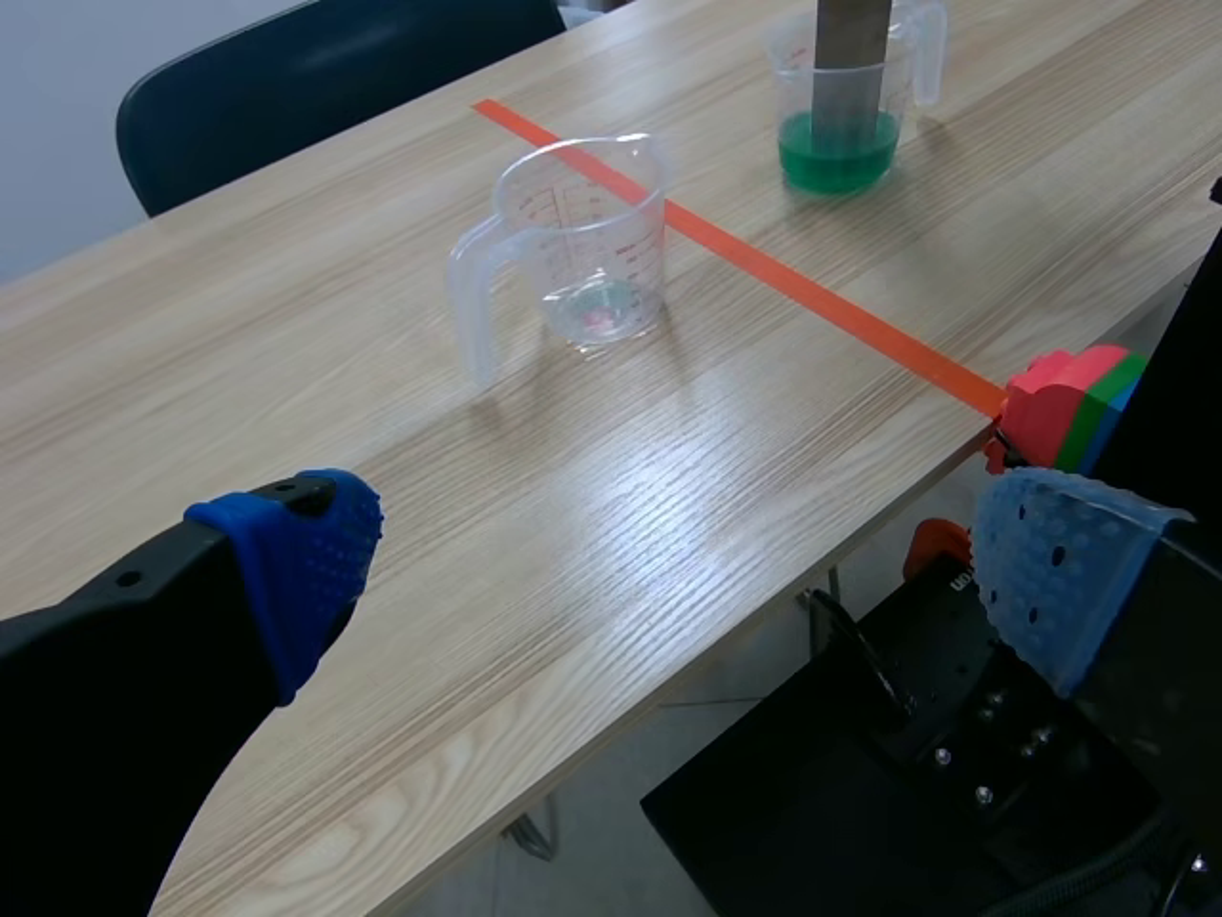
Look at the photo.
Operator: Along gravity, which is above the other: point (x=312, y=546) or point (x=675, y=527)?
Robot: Point (x=312, y=546).
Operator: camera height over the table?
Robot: 28.4 centimetres.
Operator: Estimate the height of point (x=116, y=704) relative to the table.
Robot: 22.8 centimetres.
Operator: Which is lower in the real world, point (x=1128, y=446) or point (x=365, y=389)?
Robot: Point (x=365, y=389).
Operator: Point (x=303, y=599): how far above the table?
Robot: 21.2 centimetres.
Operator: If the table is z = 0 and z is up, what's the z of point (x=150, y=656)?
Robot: 22.7 centimetres.
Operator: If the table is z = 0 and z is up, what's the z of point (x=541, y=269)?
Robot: 5.9 centimetres.
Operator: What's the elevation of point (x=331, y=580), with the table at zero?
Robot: 20.9 centimetres.
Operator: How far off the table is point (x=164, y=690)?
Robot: 22.3 centimetres.
